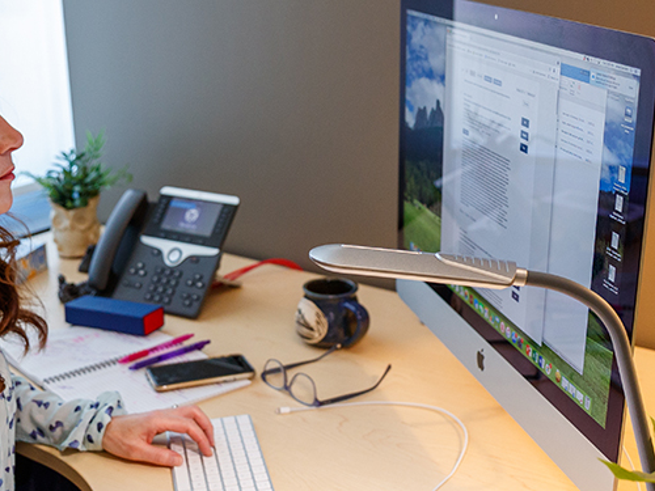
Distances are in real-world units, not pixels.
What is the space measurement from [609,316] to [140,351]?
83 cm

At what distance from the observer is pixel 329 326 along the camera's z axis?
1381mm

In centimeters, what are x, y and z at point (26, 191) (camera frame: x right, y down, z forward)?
(-66, -12, 197)

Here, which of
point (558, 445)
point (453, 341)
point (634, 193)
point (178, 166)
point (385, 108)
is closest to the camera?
point (634, 193)

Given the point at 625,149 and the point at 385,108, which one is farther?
the point at 385,108

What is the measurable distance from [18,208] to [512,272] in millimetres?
1537

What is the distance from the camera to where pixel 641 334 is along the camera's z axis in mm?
1394

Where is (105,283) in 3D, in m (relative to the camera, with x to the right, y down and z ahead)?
(-0.39, 0.07, 1.60)

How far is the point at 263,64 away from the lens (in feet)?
5.54

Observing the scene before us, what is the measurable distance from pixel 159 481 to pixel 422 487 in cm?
30

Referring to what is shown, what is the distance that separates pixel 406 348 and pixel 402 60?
1.39ft

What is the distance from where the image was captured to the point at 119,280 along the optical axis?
1.61 meters

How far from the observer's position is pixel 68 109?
2035 millimetres

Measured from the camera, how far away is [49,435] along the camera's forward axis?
1.15 meters

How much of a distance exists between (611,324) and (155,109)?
1322 millimetres

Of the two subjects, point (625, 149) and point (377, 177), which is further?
point (377, 177)

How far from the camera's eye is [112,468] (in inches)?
42.8

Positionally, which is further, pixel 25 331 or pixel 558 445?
pixel 25 331

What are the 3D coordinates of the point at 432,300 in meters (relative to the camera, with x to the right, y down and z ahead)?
(0.15, 0.08, 1.30)

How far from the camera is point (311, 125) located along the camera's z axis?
5.48ft

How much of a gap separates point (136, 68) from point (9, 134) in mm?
848

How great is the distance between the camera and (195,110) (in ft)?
5.98

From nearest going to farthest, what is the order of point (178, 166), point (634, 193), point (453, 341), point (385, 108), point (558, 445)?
1. point (634, 193)
2. point (558, 445)
3. point (453, 341)
4. point (385, 108)
5. point (178, 166)
